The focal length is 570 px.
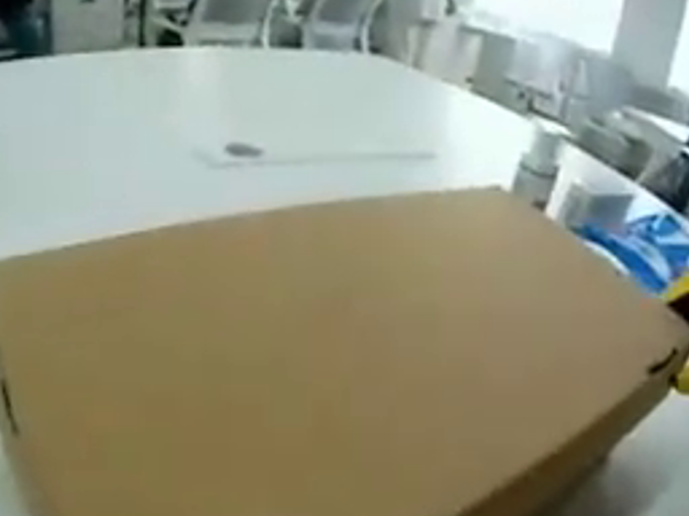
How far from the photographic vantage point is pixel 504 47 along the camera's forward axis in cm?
470.5

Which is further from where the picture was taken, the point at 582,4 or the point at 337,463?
the point at 582,4

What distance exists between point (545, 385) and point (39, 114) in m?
0.63

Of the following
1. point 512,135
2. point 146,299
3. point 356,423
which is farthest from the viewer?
point 512,135

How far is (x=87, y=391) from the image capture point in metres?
0.13

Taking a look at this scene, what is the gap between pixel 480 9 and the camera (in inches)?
204.26

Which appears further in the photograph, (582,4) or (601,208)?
(582,4)

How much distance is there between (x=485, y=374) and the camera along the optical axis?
0.573 feet

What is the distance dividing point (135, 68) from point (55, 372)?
82.5 centimetres

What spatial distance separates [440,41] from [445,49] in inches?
6.61

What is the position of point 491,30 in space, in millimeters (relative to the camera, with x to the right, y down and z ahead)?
(1358, -2010, 4622)

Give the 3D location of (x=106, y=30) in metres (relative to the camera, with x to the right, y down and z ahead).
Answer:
(-1.200, -1.307, 2.761)

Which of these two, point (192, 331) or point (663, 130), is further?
point (663, 130)

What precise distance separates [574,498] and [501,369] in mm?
139

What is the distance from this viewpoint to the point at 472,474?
0.451ft

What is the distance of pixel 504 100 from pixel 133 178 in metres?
4.82

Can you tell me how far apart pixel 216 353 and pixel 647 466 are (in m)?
0.29

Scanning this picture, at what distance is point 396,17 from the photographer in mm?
3539

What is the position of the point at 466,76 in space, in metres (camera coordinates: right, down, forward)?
(1.152, -1.648, 4.893)

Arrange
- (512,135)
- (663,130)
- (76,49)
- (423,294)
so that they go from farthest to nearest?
(76,49) > (663,130) > (512,135) > (423,294)

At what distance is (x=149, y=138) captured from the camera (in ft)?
1.84

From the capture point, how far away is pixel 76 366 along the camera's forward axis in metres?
0.14

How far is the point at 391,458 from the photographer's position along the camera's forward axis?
13.5cm
